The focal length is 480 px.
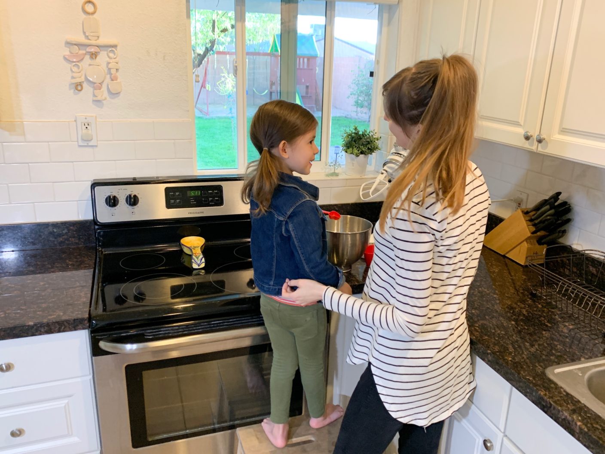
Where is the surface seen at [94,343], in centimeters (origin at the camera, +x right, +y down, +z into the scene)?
(-59, 33, 138)

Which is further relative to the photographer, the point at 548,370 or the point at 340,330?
the point at 340,330

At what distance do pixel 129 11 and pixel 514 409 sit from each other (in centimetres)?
175

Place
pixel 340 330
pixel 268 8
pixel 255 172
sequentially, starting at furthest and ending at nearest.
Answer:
1. pixel 268 8
2. pixel 340 330
3. pixel 255 172

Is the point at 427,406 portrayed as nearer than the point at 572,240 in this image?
Yes

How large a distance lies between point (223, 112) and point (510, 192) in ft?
4.07

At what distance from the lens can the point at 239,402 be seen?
163 centimetres

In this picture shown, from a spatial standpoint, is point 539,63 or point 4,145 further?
point 4,145

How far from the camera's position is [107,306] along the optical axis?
4.68ft

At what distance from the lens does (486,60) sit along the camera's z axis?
1.58m

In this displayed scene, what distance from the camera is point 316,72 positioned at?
221cm

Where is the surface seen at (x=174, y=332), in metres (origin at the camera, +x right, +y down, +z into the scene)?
(-0.38, 0.31, 1.42)

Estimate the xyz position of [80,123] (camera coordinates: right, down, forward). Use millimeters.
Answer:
(-808, -376, 1762)

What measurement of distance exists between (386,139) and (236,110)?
70 cm

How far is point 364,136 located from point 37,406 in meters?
1.58

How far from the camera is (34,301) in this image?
1.42 meters

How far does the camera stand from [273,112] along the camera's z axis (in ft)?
4.26

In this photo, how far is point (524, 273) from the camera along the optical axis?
1688mm

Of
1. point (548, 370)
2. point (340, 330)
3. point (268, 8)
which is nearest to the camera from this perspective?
point (548, 370)

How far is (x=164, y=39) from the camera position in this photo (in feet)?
5.92

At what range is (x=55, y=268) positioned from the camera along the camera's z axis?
65.4 inches

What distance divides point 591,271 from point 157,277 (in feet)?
4.73

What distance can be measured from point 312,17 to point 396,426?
5.59 ft
